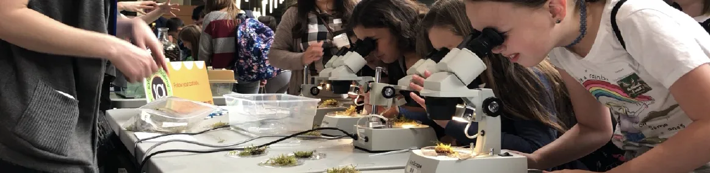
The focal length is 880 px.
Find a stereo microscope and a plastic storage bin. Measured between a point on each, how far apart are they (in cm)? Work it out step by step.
Stereo microscope: pixel (346, 84), depth ≈ 265.9 cm
Plastic storage bin: pixel (271, 112), depth ≈ 271.1 cm
Gap across the image ≈ 25.1 cm
Depth gap = 271.1 − 265.9 = 5.2 cm
Distance = √(gap across the image² + depth gap²) = √(25.1² + 5.2²) = 25.6 cm
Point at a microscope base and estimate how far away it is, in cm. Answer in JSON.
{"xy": [394, 138], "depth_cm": 239.9}
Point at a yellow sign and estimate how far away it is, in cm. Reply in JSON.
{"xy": [180, 82], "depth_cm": 313.3}
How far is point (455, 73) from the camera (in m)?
1.893
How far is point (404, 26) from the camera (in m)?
2.965
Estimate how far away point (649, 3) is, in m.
1.813
